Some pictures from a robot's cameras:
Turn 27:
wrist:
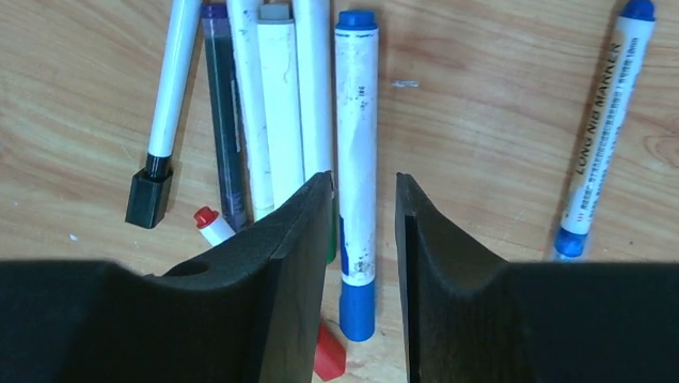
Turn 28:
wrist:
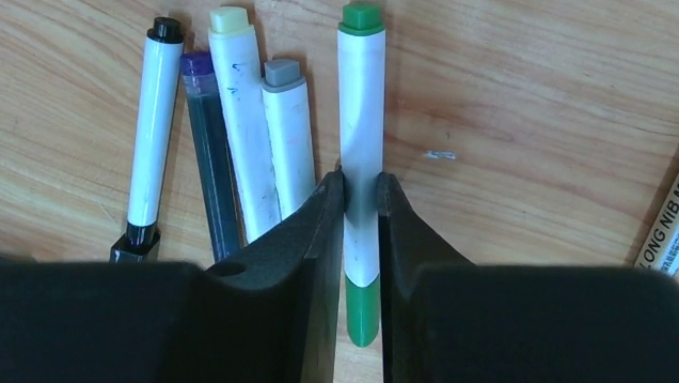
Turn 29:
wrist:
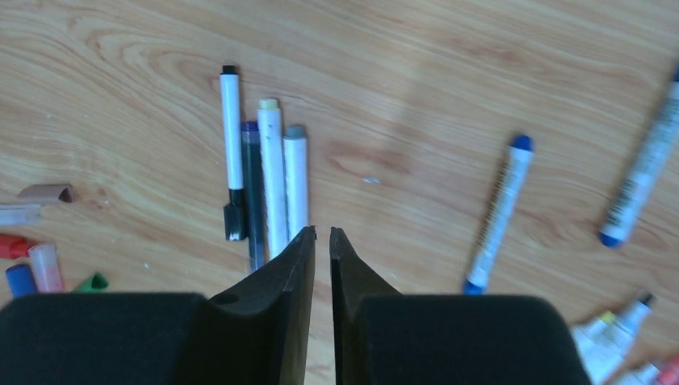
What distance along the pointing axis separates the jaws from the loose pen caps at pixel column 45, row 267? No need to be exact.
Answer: 3 centimetres
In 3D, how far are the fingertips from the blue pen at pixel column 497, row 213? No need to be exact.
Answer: 11 centimetres
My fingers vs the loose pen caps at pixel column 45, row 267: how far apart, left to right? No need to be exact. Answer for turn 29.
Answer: left by 20 centimetres
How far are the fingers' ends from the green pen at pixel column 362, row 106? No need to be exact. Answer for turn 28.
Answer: 3 centimetres
